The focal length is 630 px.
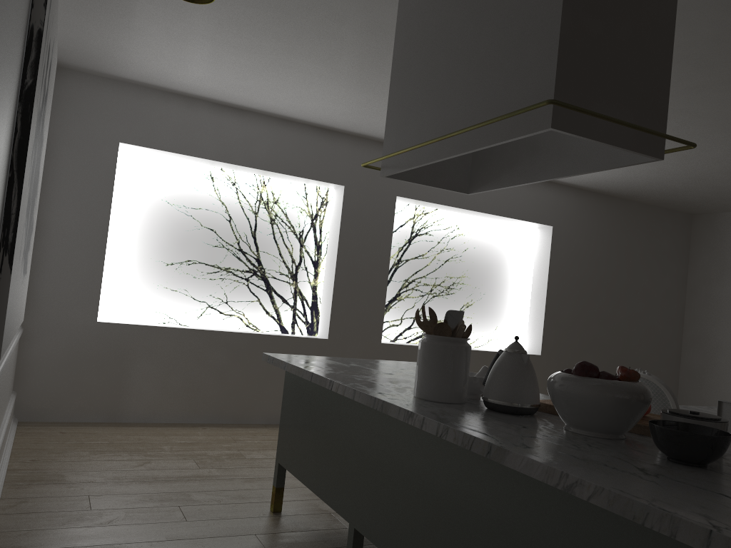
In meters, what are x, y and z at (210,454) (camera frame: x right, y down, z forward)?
(-0.94, 1.09, 3.84)

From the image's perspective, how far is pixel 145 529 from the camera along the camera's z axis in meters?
2.58

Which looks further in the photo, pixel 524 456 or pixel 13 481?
pixel 13 481

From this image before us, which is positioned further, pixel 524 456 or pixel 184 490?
pixel 184 490

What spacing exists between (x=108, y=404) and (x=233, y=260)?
147 centimetres

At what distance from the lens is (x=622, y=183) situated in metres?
5.90

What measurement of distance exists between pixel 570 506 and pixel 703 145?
3962 mm

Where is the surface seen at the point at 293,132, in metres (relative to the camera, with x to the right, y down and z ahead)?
(-0.57, -1.12, 4.99)

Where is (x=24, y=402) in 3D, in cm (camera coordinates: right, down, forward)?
(-225, 85, 418)

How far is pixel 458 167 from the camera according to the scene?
8.17ft

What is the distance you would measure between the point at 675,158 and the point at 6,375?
15.5ft

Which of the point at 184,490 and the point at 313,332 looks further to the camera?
the point at 313,332

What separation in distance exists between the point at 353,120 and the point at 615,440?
3.61 meters

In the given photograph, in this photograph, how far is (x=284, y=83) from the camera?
162 inches

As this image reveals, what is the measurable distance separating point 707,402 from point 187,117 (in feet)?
19.3

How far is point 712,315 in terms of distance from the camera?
22.1 feet

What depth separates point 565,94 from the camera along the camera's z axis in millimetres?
1562

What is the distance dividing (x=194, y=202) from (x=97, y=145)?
0.90m

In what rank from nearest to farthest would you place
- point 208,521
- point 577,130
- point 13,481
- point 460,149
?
point 577,130
point 460,149
point 208,521
point 13,481

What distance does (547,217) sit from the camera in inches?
242

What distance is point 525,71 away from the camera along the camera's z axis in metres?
1.66

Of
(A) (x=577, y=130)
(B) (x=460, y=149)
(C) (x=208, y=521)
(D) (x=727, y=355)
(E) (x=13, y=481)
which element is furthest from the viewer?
(D) (x=727, y=355)

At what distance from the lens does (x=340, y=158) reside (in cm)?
517
